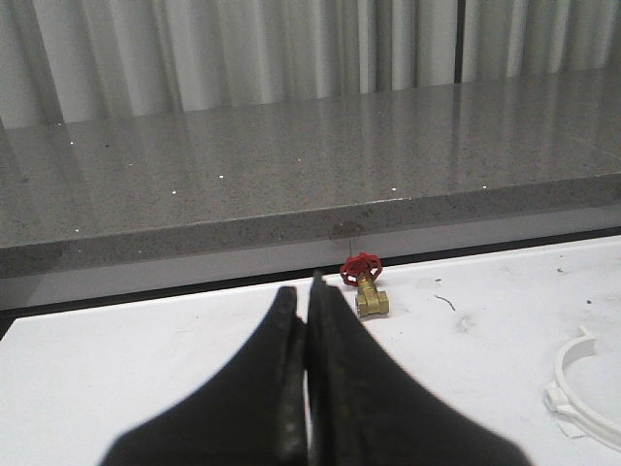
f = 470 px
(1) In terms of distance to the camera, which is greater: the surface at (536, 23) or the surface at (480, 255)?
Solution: the surface at (536, 23)
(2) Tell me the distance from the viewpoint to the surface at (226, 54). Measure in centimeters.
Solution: approximately 114.8 centimetres
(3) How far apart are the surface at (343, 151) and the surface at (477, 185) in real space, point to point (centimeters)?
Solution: approximately 24.3 centimetres
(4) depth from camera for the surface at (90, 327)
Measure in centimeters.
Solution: approximately 55.6 centimetres
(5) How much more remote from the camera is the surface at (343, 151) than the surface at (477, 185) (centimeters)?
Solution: approximately 17.1 centimetres
